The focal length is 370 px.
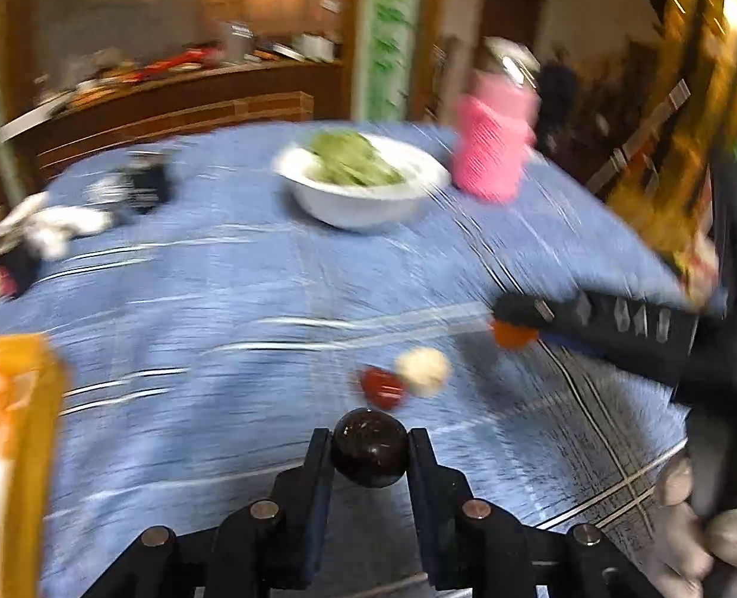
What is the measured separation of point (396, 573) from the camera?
0.126m

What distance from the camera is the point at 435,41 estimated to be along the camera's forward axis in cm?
97.3

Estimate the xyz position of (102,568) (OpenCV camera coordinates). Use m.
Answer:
(-0.130, 0.122, 0.102)

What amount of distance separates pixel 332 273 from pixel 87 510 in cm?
22.7

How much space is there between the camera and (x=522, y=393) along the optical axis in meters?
0.206

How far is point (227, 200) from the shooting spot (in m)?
0.353

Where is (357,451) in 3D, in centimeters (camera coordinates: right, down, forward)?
(-0.4, 5.3, 11.9)

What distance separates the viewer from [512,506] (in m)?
0.151

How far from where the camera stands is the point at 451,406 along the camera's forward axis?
196mm

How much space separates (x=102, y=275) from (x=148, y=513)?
22.0cm

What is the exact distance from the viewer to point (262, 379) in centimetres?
19.7

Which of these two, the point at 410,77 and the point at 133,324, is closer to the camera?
the point at 133,324

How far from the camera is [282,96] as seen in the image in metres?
0.971

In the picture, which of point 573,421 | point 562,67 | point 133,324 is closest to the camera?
point 573,421

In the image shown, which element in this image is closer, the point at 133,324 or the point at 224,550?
the point at 224,550

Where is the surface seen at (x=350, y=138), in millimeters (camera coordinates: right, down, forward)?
(-17, -148, 311)

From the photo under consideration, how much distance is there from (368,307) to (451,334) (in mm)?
59

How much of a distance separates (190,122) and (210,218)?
2.806 feet

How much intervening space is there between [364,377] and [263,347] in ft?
0.215

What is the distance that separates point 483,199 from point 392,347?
0.858 feet

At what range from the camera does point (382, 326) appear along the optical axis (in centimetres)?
23.9

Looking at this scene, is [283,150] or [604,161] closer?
[283,150]

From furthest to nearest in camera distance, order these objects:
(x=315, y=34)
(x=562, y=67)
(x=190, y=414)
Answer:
(x=562, y=67)
(x=315, y=34)
(x=190, y=414)
